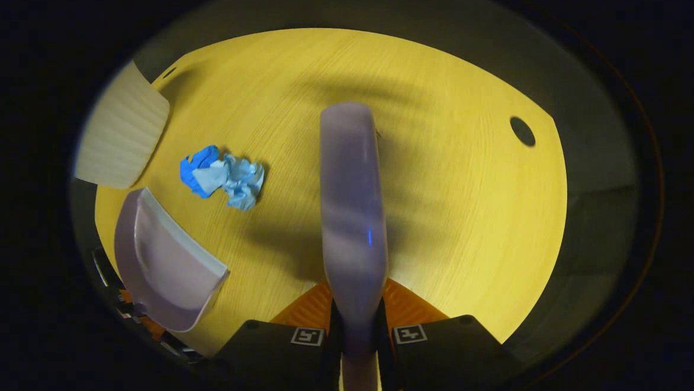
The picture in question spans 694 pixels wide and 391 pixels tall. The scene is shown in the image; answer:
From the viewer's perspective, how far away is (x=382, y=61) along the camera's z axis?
18.2cm

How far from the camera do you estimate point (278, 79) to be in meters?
0.185

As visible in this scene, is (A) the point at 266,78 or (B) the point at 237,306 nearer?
(B) the point at 237,306

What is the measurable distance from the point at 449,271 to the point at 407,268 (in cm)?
3.9

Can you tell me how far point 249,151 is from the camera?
0.165 metres

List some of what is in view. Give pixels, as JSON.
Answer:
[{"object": "broom", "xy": [350, 201]}]

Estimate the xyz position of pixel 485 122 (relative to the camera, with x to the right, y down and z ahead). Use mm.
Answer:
(158, -96, 158)

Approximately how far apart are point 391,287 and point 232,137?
0.711 ft

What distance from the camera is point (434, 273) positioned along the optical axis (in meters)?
0.133

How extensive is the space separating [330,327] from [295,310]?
0.024m

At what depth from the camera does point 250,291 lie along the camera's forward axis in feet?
0.458

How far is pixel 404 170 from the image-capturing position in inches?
5.98

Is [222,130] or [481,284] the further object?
[222,130]

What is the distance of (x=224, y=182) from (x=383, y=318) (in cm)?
17.0

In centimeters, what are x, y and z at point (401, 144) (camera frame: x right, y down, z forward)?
(4.8, -5.2, 15.7)

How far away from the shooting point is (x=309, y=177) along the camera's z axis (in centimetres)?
15.6

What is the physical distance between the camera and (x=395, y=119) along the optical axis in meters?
0.162
